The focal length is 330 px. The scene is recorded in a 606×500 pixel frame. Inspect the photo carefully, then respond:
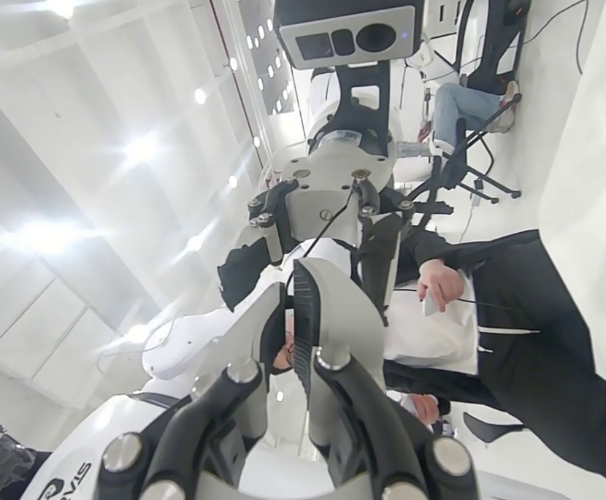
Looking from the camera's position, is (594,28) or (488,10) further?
(488,10)

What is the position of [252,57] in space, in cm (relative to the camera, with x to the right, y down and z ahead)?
(-91.0, -338.0, 606.2)

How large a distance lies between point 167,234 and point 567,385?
4.473m

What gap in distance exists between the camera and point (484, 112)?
2379 mm

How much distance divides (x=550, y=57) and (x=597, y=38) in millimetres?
2095

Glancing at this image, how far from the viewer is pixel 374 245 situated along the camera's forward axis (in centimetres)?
17.8

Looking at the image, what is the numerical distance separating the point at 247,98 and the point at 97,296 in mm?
4341

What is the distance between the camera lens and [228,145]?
18.613 ft

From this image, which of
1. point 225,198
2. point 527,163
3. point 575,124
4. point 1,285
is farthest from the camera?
point 225,198

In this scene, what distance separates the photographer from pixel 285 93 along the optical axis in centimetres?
641.7

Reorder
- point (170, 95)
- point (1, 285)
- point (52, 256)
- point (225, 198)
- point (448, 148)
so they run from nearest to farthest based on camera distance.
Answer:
point (448, 148)
point (1, 285)
point (52, 256)
point (170, 95)
point (225, 198)

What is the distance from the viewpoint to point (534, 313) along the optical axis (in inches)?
31.46

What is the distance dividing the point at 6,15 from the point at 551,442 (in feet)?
15.160

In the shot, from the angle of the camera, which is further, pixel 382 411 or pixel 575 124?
pixel 575 124

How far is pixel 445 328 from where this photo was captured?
2.998 ft

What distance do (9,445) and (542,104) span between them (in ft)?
8.640

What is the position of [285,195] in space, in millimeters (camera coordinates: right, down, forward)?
(-12, -33, 208)

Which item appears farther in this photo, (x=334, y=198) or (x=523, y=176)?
(x=523, y=176)

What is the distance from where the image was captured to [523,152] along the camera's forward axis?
2264 mm

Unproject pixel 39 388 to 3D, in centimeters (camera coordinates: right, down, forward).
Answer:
(-259.1, 137.1, 297.4)

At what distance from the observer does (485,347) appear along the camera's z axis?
878 millimetres

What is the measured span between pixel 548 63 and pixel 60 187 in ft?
13.310

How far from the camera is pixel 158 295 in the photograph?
4.215m
